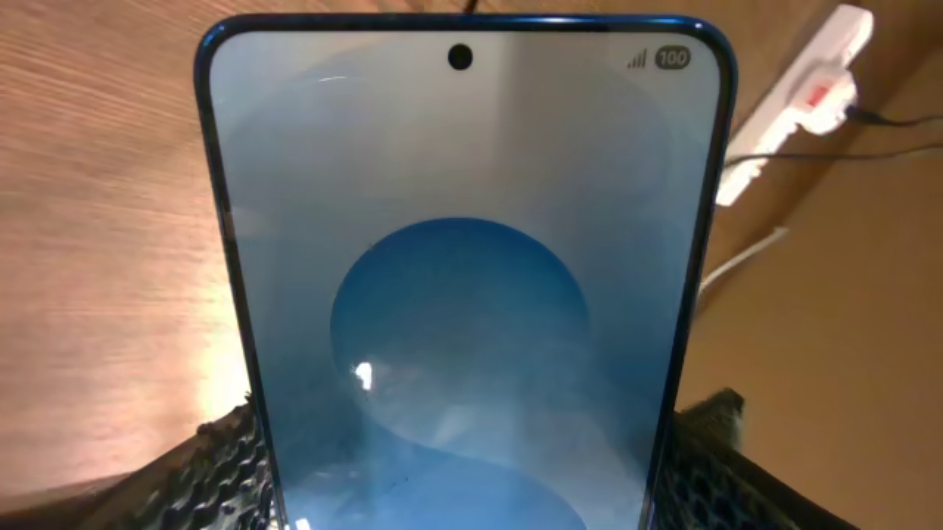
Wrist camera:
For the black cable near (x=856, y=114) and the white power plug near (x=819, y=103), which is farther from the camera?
the black cable
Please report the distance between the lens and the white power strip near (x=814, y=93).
0.440 m
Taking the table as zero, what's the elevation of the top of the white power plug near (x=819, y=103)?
0.059 m
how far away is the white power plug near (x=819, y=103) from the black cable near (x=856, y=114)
0.345 m
